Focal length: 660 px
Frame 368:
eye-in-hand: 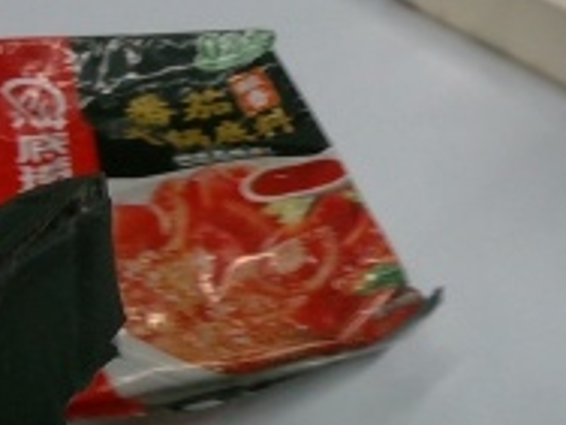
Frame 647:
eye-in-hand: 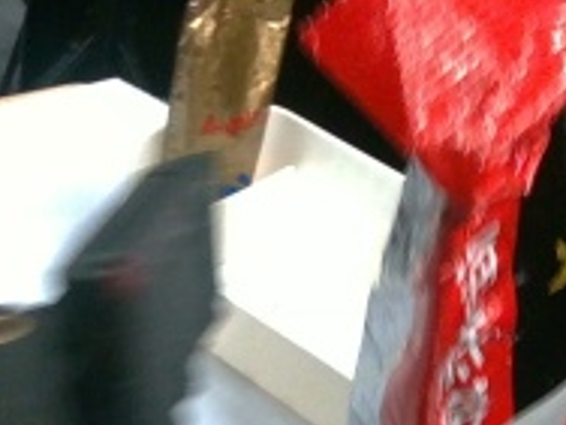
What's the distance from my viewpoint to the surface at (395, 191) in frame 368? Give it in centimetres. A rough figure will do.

About 31 cm.

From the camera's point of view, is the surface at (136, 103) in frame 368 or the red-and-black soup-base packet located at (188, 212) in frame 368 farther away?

The surface at (136, 103) in frame 368.

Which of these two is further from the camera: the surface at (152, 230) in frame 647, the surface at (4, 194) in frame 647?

The surface at (4, 194) in frame 647.

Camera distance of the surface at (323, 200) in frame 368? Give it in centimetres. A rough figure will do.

About 25 cm.

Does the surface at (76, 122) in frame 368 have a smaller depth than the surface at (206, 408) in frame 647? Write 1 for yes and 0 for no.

1

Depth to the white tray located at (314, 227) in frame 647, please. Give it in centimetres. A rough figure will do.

About 45 cm.

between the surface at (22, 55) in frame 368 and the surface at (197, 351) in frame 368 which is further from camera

The surface at (22, 55) in frame 368.

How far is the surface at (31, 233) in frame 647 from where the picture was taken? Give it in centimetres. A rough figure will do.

About 42 cm.

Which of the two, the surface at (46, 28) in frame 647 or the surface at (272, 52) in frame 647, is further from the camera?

The surface at (46, 28) in frame 647.

